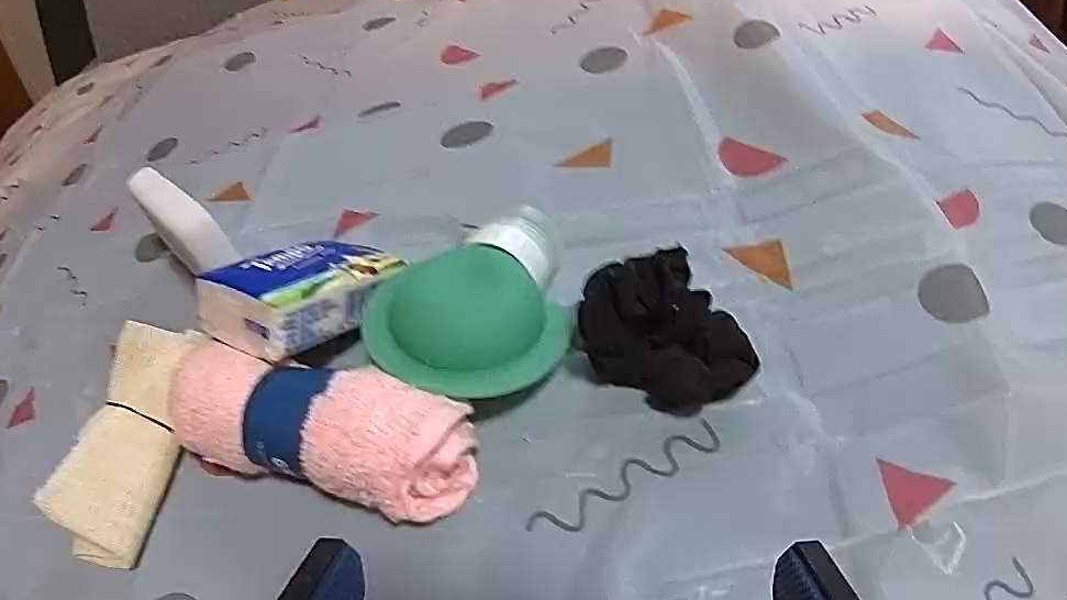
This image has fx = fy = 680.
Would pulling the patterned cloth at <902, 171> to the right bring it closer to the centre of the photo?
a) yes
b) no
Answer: b
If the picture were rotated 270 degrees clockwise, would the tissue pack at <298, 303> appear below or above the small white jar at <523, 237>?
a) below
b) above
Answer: a
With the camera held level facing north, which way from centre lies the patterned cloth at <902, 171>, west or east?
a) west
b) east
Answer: b
